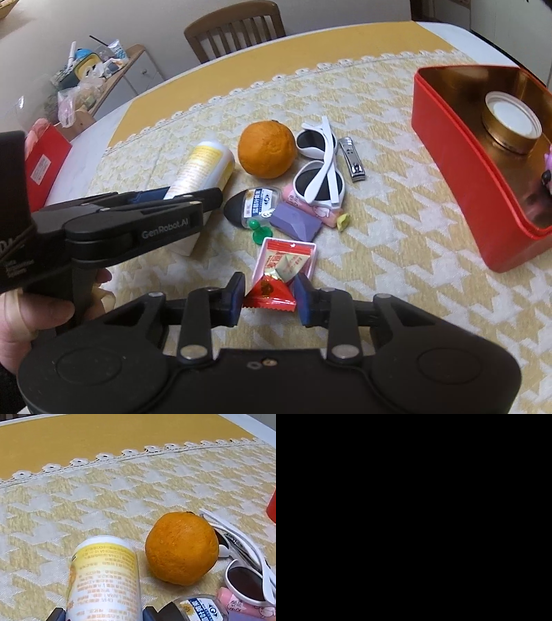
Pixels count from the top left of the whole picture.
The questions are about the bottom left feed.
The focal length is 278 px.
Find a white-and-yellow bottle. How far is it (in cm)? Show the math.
Pixel: (105, 593)
Edge pixels: (66, 613), (142, 613)
Span in pixels = 142 - 66 = 76 px
True span ≈ 3.8 cm
Distance = focal length × true span / span in pixels = 278 × 3.8 / 76 = 13.9 cm
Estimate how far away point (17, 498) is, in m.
0.269
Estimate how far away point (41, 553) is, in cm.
22.2
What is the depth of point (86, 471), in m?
0.308
